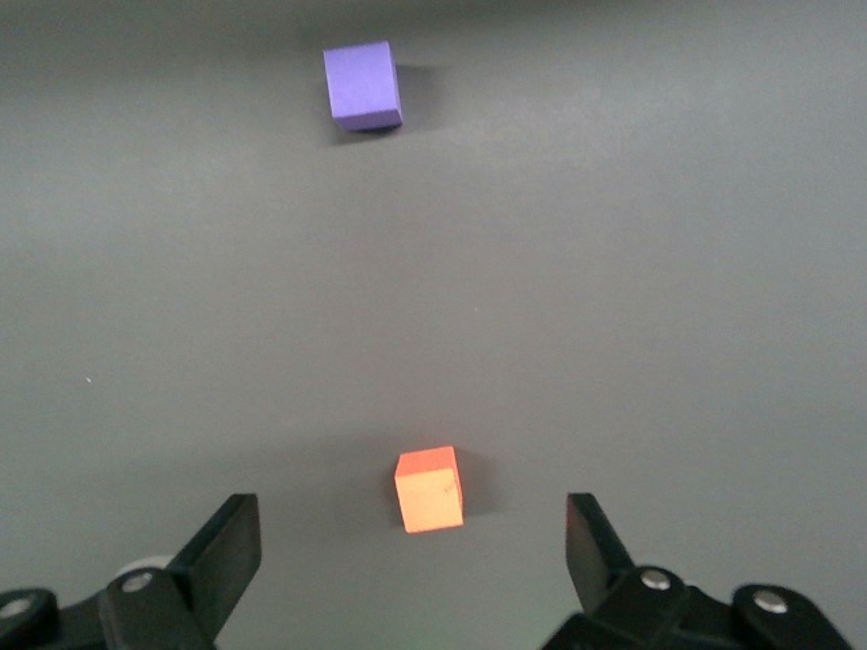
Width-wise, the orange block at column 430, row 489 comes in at 0.066 m.
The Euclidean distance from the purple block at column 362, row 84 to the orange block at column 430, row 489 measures 0.402 m.
